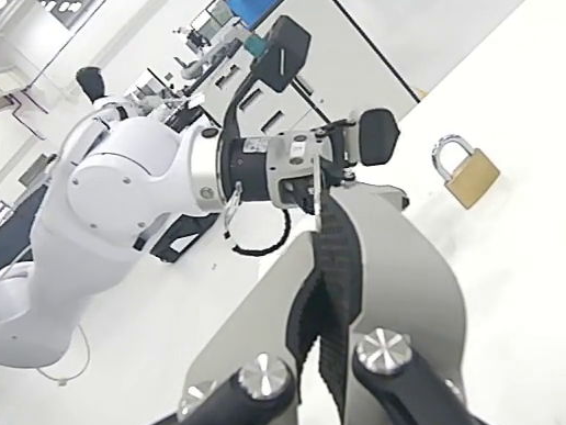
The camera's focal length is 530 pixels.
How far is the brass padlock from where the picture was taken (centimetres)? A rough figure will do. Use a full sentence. Relative to the camera, the brass padlock sits at a depth of 46 cm.
